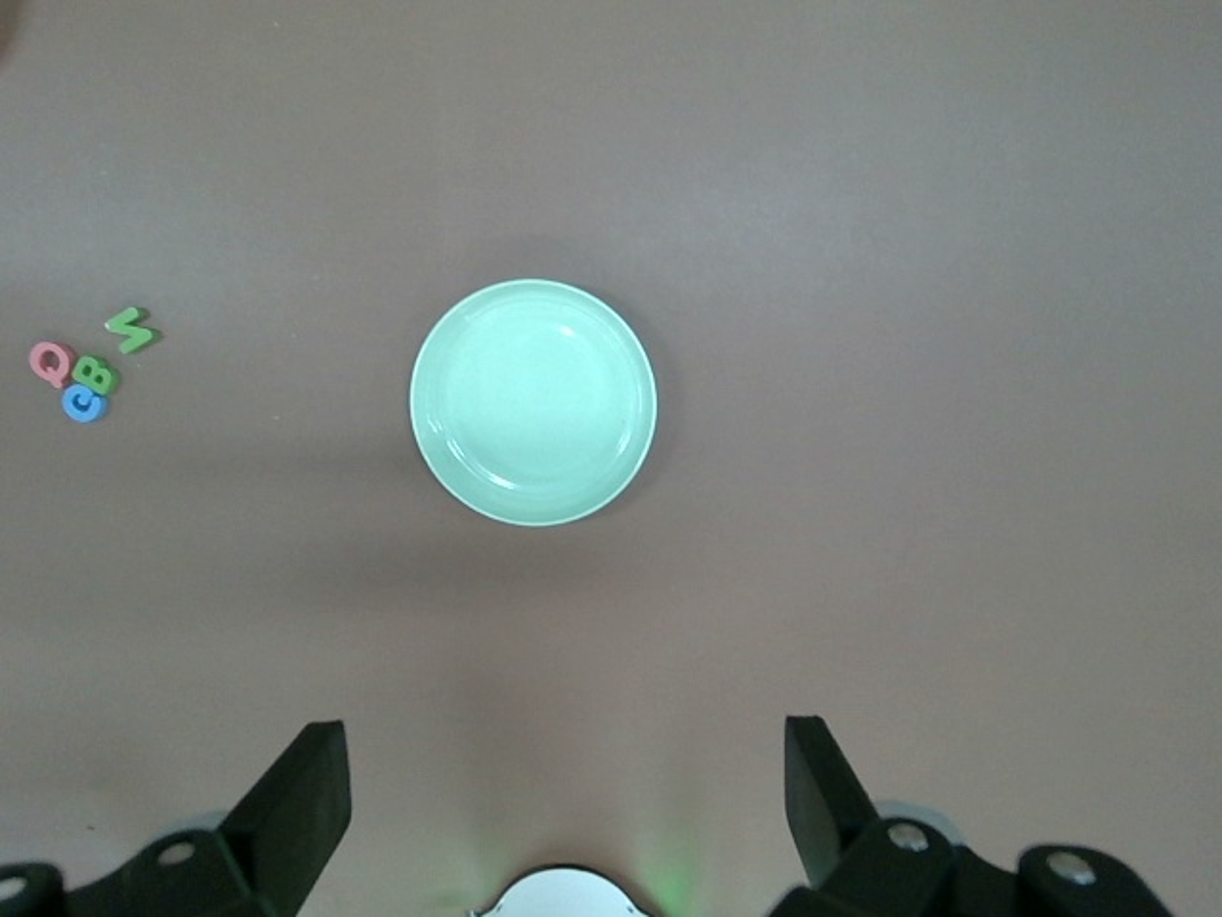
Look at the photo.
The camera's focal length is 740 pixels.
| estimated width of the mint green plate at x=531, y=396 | 0.198 meters |
